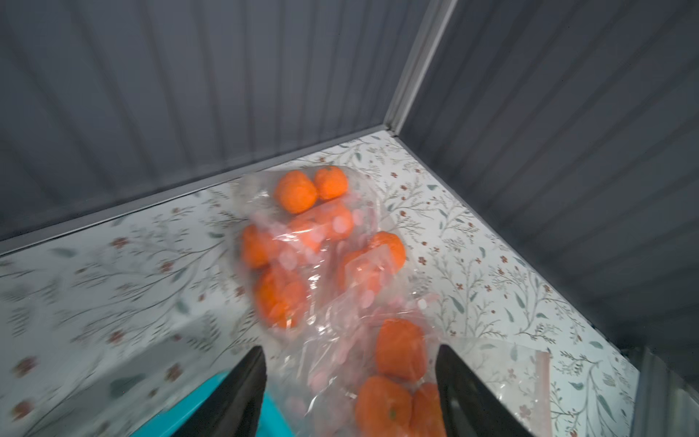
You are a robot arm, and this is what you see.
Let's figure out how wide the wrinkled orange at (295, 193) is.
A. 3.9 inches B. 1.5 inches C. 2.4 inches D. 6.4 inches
C
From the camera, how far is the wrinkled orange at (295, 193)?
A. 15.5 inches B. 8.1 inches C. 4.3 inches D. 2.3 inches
A
